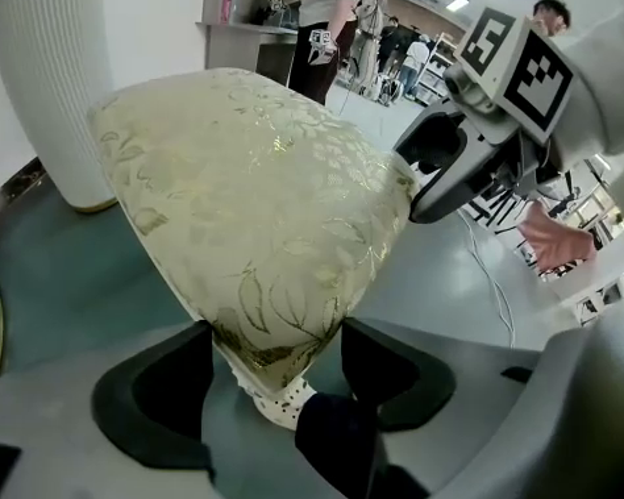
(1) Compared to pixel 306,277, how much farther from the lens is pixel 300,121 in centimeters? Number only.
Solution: 4.3
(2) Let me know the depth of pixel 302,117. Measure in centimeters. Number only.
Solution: 13.4
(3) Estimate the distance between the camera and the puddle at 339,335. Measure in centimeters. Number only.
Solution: Not in this picture.
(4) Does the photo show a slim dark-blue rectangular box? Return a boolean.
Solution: False
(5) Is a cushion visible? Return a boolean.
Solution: True
